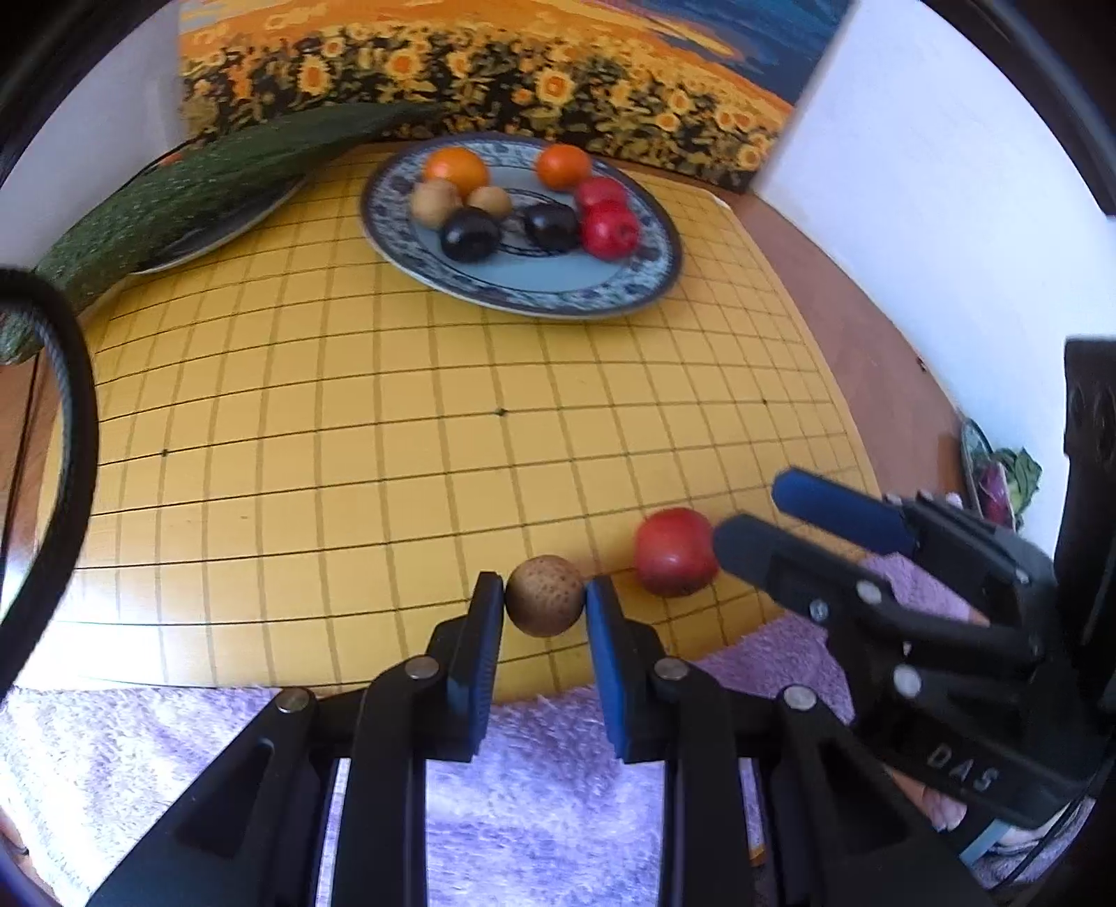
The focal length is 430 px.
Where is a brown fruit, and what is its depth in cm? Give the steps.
Position in the image: (544, 596)
Edge pixels: (544, 555), (544, 636)
Apparent size = 636 − 555 = 81 px
Actual size ≈ 2.3 cm
Depth = focal length × actual size ÷ apparent size = 430 × 2.3 ÷ 81 = 12.2 cm
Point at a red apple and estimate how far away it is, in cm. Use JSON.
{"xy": [676, 561], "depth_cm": 13.0}
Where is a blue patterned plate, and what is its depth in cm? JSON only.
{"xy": [524, 278], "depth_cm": 18.6}
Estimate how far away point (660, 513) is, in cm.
14.3
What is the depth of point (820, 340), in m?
0.254
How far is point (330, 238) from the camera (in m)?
0.177
